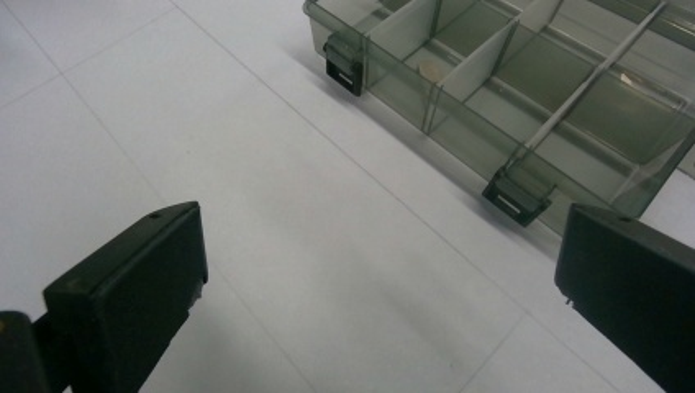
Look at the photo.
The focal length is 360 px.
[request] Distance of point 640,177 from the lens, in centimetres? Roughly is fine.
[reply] It's 17 centimetres away.
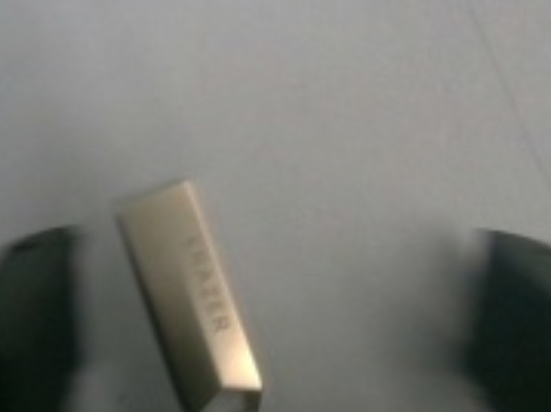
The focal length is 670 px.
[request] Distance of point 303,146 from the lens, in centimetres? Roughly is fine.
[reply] It's 11 centimetres away.
